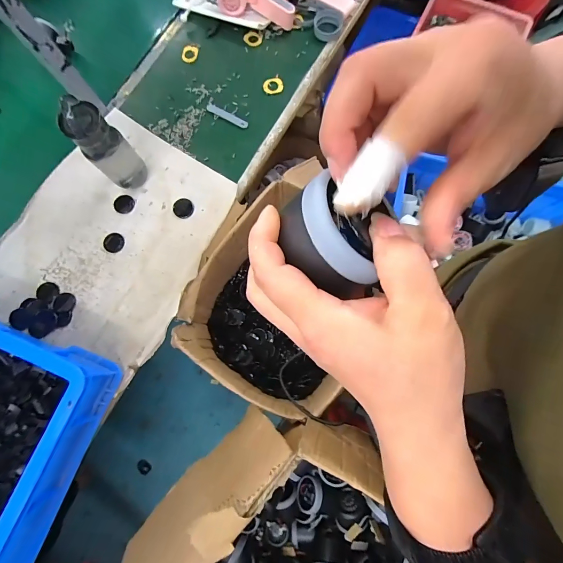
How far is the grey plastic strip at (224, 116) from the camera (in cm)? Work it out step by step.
Endpoints: (206, 106), (247, 127)
Physical size ≈ 9.4 cm
Size in the image = √((247 − 206)² + (127 − 106)²) = 46 px
Focal length ≈ 320 px
Depth = focal length × physical size ÷ size in the image = 320 × 9.4 ÷ 46 = 65.4 cm
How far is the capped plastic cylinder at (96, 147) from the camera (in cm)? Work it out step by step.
Endpoints: (61, 97), (142, 185)
Physical size ≈ 19.9 cm
Size in the image = √((142 − 61)² + (185 − 97)²) = 120 px
Depth = focal length × physical size ÷ size in the image = 320 × 19.9 ÷ 120 = 53.1 cm
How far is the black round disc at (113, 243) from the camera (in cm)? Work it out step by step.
Endpoints: (102, 243), (124, 243)
Physical size ≈ 4.1 cm
Size in the image = 124 − 102 = 22 px
Depth = focal length × physical size ÷ size in the image = 320 × 4.1 ÷ 22 = 59.6 cm
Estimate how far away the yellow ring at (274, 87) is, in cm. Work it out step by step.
Endpoints: (262, 86), (283, 86)
Physical size ≈ 4.4 cm
Size in the image = 283 − 262 = 21 px
Depth = focal length × physical size ÷ size in the image = 320 × 4.4 ÷ 21 = 67.0 cm
